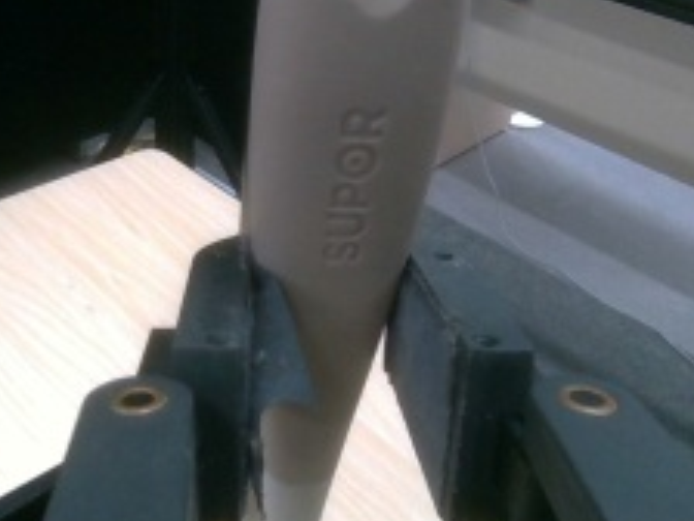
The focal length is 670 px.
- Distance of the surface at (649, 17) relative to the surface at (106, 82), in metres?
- Roughly 1.10 m
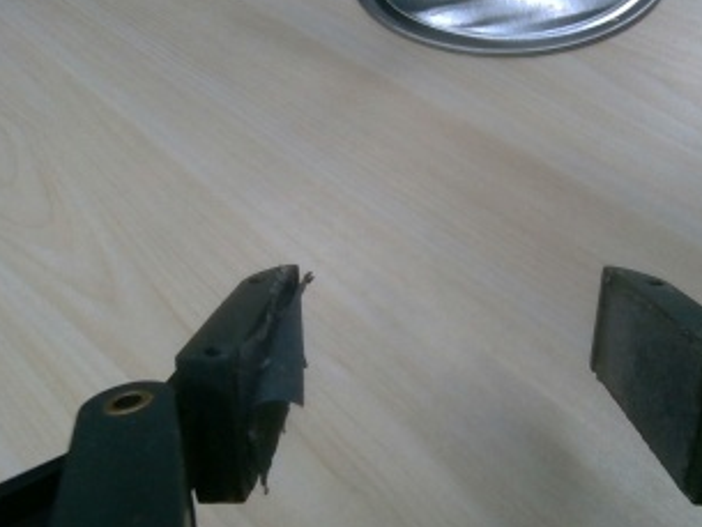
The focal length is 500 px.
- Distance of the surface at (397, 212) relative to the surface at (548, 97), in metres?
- Roughly 0.08 m
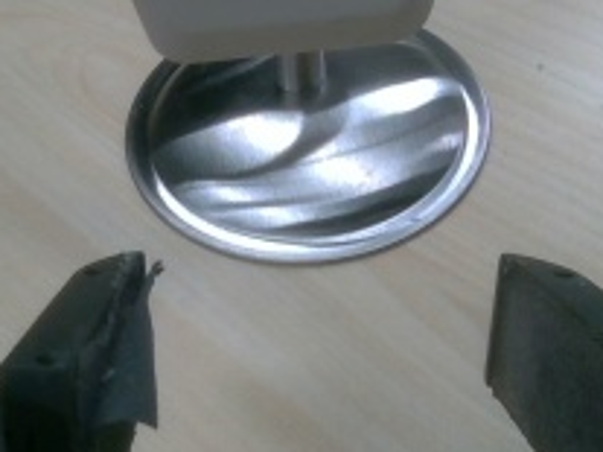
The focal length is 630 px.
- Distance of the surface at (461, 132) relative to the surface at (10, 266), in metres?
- Roughly 0.18 m
